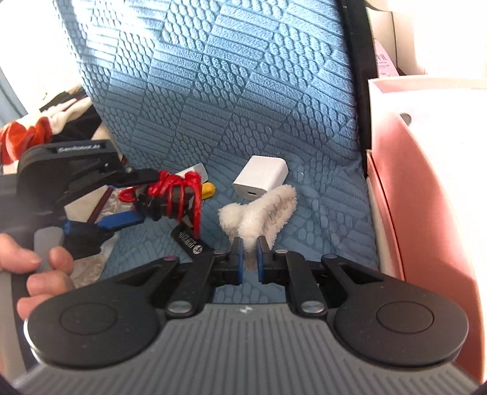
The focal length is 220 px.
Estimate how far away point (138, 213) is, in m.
0.196
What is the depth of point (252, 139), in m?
0.270
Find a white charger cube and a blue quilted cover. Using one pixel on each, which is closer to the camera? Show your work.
White charger cube: pixel (262, 173), depth ≈ 25.1 cm
Blue quilted cover: pixel (213, 83), depth ≈ 22.5 cm
Comparison: 22.5 < 25.1
Closer: blue quilted cover
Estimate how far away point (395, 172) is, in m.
0.142
